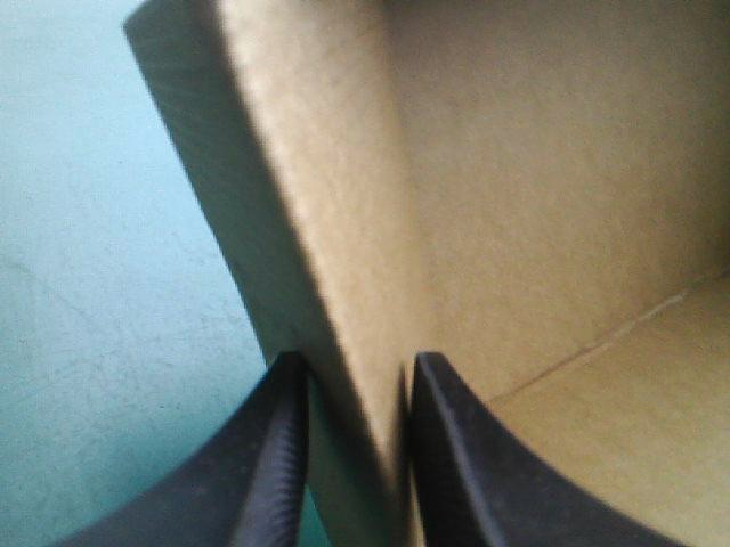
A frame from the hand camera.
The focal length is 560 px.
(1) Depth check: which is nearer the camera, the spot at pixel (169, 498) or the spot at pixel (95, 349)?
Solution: spot at pixel (169, 498)
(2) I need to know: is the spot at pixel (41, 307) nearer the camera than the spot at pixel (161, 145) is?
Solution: yes
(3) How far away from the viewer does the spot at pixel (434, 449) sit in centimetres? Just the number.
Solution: 9
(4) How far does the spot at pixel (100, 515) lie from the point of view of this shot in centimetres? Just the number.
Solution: 32
